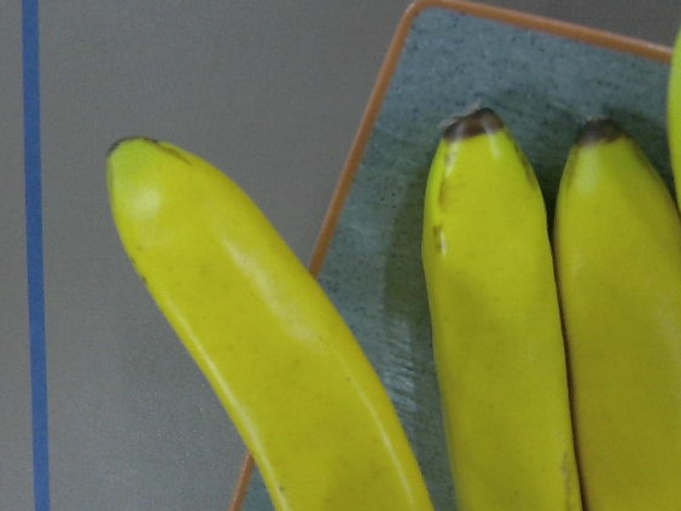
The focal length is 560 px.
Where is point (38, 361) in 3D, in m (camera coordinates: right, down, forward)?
(-0.159, 0.056, 0.290)

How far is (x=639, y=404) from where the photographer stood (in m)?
0.147

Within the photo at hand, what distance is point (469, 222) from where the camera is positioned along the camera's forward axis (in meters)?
0.151

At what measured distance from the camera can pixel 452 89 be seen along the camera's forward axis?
16.8cm

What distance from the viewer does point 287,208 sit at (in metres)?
0.246

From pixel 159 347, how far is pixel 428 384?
142mm

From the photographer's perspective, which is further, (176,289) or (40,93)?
(40,93)

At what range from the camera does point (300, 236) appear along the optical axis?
0.245 meters

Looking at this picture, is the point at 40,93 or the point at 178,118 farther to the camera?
the point at 40,93

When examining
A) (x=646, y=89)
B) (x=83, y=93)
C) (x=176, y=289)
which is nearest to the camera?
(x=176, y=289)

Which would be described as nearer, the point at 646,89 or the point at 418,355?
the point at 646,89

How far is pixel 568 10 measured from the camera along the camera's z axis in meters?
0.211

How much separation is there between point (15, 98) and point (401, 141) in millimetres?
219

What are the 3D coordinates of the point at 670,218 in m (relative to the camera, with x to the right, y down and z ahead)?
(0.085, -0.010, 0.146)

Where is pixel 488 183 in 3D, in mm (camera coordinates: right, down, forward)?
(39, -19, 149)

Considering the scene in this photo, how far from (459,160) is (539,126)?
3.4 cm

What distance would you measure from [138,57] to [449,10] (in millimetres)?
163

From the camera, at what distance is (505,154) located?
149 mm

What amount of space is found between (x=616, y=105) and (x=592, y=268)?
0.048 metres

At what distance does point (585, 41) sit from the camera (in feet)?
0.508

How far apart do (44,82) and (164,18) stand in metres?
0.074

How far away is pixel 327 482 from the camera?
0.404ft

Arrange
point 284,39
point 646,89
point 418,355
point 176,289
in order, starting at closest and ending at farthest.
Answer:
point 176,289 → point 646,89 → point 418,355 → point 284,39
